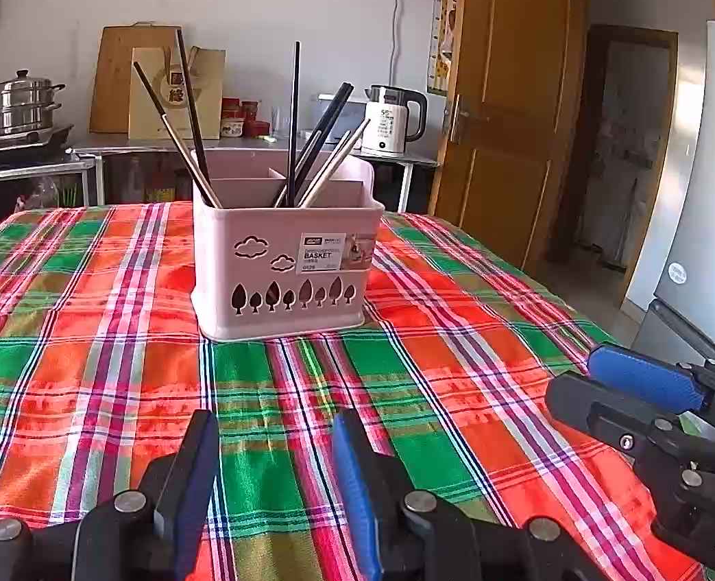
Camera distance of the plaid-covered tabletop at (23, 379), in centimetres? About 22.0 centimetres
Out of the pink utensil basket at (285, 271) and the spot at pixel (622, 365), which one is the farther away? The pink utensil basket at (285, 271)
how far away is the spot at pixel (406, 102) from the camera in this shot
[centimetres] About 129.2 centimetres
Can you measure the plaid-covered tabletop at (23, 379) to the pink utensil basket at (285, 271), in centimetres? About 21.5 centimetres
Depth order question: does the spot at pixel (399, 435) come after the spot at pixel (68, 186) going away from the camera? (Y/N) N
